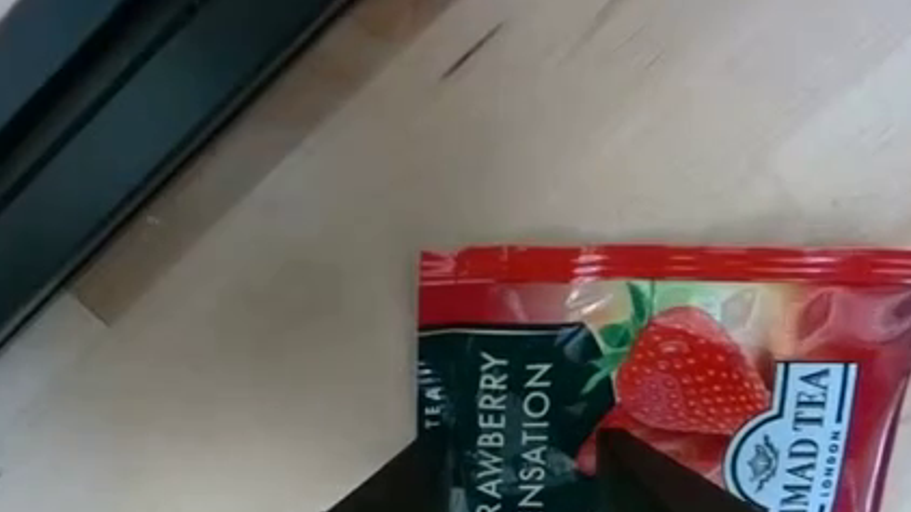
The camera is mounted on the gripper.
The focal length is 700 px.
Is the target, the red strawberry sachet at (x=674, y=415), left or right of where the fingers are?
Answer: Looks like right.
